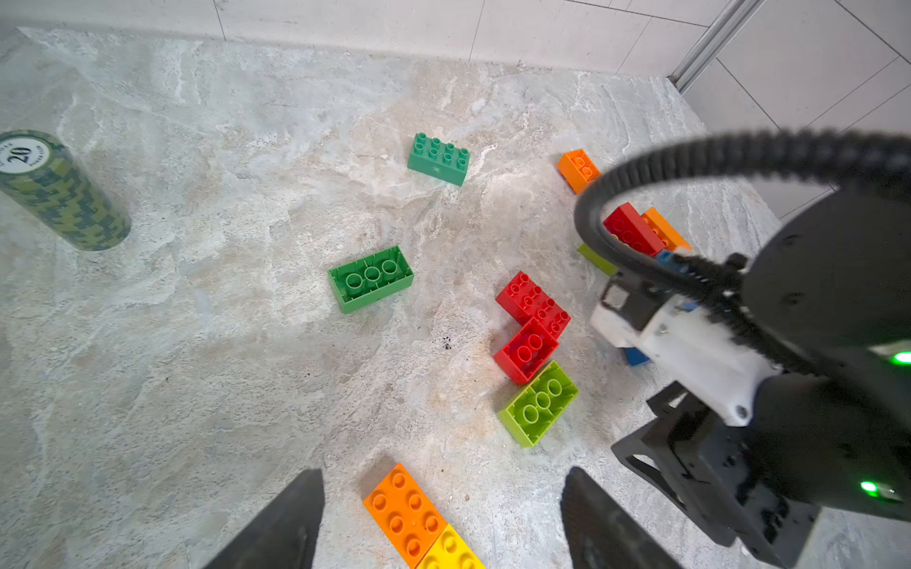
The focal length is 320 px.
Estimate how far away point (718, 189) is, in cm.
48.2
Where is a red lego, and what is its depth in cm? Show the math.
Position in the image: (529, 348)
Edge pixels: (506, 373), (547, 331)
Span in the image = sqrt((547 - 506)^2 + (373 - 331)^2) = 59 px
Real span ≈ 5.1 cm
Distance = focal length * real span / span in the image = 320 * 5.1 / 59 = 27.7 cm
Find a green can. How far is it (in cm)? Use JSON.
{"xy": [87, 222], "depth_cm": 21.6}
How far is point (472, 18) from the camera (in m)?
0.448
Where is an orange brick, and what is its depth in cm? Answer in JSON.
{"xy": [409, 520], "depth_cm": 20.0}
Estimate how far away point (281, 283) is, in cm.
26.0
